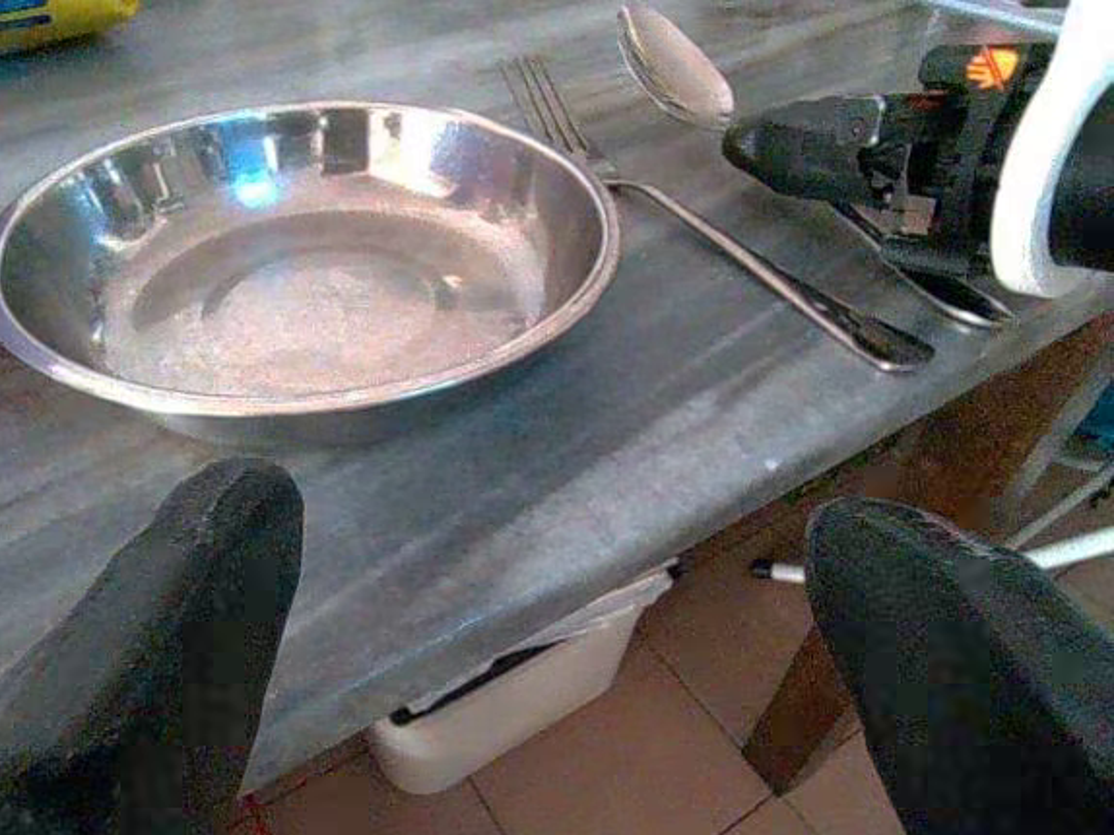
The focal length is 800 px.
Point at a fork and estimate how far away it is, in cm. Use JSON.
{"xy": [870, 338], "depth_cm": 23.3}
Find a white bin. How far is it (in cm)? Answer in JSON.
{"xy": [474, 727], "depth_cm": 72.3}
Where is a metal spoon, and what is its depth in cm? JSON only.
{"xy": [668, 63], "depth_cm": 32.1}
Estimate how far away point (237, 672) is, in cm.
8.0
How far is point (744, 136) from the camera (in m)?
0.273
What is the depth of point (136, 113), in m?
0.348
